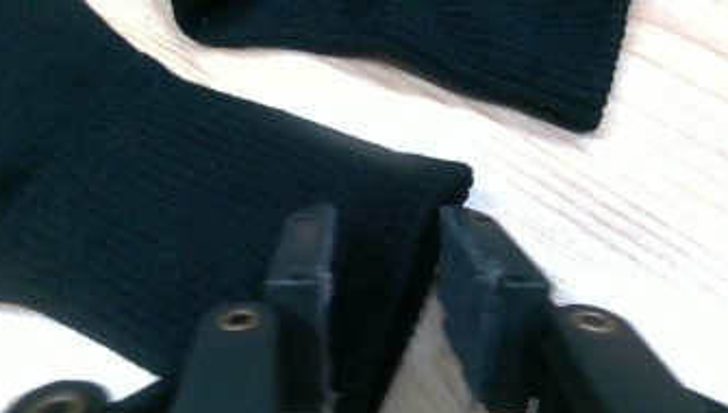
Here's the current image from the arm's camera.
Prompt: Depth to the spot at pixel (511, 216), please. Give it in centimetres. Digits only.
Response: 12.0

Prompt: depth from camera for the spot at pixel (457, 3)
Give it in centimetres. Digits only.
Response: 14.3

Prompt: How far away does the spot at pixel (470, 216) sit from the point where this was shot, in centimetres? Digits only.
Response: 9.1

Prompt: Okay, the spot at pixel (231, 272) versus the spot at pixel (555, 98): which one's closer to the camera?
Response: spot at pixel (231, 272)

Prompt: In terms of distance to the camera, which is greater: the spot at pixel (277, 64) or the spot at pixel (129, 183)?
Response: spot at pixel (277, 64)

Prompt: Distance, the spot at pixel (457, 3) to the spot at pixel (511, 216), in centimetres? Digits only.
Response: 6.7

